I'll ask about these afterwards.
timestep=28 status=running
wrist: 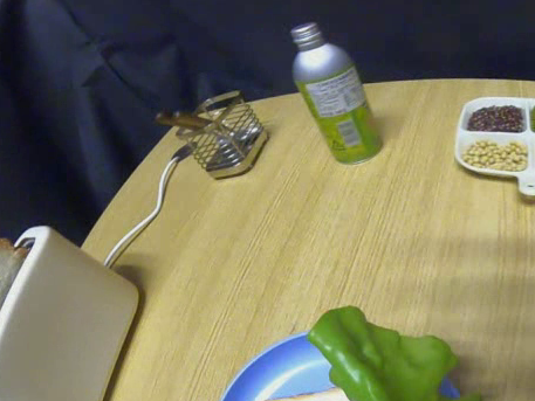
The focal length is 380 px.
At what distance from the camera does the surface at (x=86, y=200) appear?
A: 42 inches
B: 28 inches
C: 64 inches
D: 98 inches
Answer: A
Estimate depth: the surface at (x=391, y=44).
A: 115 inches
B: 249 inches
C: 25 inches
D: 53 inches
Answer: C
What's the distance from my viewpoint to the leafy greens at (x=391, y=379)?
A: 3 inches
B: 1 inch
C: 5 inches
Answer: C
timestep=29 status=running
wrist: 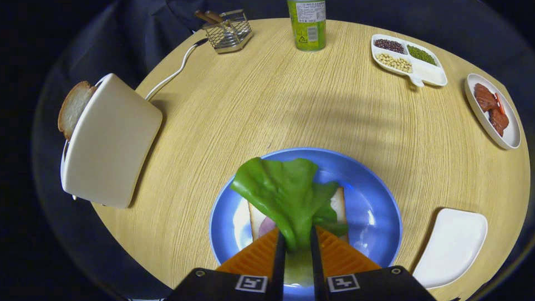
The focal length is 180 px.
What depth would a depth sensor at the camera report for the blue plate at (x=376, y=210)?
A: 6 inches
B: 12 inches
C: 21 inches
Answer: A
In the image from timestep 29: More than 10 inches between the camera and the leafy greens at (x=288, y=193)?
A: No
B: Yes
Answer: A
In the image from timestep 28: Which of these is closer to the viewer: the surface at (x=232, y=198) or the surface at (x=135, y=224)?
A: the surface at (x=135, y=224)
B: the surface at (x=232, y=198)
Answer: B
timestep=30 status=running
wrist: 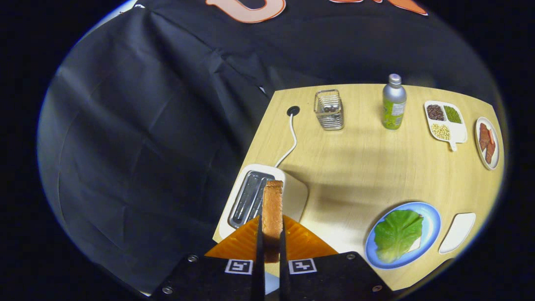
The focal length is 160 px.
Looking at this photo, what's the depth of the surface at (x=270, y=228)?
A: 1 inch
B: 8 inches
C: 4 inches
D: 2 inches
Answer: C
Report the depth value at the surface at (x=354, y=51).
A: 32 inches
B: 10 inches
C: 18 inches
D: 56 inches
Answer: C
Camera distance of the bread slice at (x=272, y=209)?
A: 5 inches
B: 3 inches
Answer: A
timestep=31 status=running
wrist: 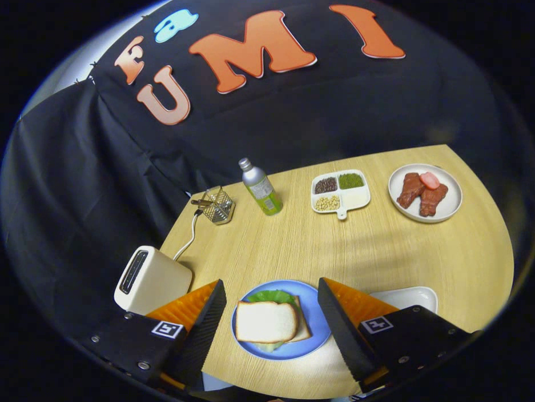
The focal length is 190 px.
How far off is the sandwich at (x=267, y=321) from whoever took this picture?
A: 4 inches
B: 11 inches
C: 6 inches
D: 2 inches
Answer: B
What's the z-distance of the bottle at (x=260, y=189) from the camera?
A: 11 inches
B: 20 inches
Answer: B
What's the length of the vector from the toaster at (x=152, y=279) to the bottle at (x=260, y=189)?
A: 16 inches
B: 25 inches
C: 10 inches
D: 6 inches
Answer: A
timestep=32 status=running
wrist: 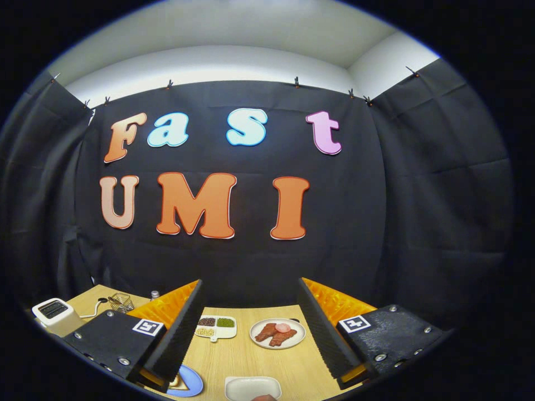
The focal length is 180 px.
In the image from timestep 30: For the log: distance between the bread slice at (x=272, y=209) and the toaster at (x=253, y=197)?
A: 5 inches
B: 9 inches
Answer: B
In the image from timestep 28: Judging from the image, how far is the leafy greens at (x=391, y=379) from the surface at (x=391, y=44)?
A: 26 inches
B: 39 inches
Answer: A
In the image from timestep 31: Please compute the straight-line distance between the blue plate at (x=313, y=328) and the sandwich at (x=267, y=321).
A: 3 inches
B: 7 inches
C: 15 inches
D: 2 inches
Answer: A
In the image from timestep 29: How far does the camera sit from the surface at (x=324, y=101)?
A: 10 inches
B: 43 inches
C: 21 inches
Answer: A
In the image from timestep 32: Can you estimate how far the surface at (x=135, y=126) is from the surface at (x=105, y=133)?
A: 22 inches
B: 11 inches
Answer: B
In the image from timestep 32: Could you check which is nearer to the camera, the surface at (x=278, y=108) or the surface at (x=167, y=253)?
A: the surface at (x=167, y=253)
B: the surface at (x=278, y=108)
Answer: A
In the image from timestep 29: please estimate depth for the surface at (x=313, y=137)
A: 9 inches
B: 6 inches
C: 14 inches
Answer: A
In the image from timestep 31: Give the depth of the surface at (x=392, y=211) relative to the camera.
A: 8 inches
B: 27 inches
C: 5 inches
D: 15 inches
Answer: D
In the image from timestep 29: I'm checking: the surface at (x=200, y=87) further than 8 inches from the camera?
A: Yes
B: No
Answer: A
